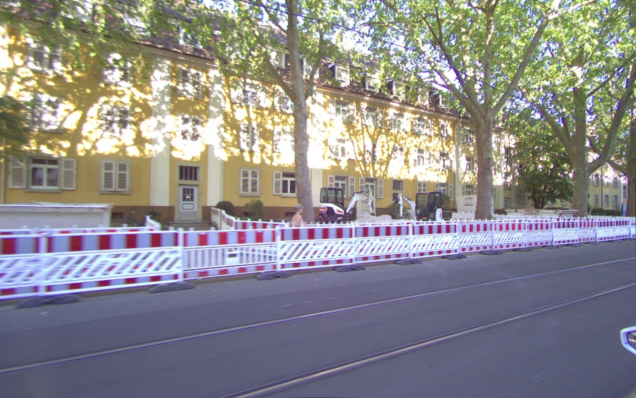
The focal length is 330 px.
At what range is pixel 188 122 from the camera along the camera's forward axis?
20158mm

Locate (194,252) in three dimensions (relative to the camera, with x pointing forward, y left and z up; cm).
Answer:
(648, 249, -97)

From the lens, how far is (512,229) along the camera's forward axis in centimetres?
1226

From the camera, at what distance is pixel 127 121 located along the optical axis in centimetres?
1864

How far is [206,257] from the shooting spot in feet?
21.6

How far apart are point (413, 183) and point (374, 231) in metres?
22.6

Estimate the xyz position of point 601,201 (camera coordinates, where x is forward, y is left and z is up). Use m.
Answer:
(51.99, -44.81, -0.07)

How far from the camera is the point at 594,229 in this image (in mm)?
15800

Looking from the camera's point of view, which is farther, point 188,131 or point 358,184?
point 358,184

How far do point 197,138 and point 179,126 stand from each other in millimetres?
1249

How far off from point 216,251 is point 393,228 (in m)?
4.89

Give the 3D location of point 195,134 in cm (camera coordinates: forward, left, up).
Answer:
(2038, 780, 399)

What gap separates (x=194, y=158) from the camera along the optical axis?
20.3 m

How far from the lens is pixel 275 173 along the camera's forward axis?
23.1 m

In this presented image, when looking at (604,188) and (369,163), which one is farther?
(604,188)

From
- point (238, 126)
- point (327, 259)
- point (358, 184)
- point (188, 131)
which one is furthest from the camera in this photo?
point (358, 184)

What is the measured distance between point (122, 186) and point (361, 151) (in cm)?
1731

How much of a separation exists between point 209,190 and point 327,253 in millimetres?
13444

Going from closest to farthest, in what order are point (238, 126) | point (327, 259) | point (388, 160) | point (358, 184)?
point (327, 259), point (238, 126), point (358, 184), point (388, 160)

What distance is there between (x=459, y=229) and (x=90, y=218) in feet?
33.4

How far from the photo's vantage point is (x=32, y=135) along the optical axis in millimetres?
16540

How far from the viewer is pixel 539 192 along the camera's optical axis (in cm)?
3612
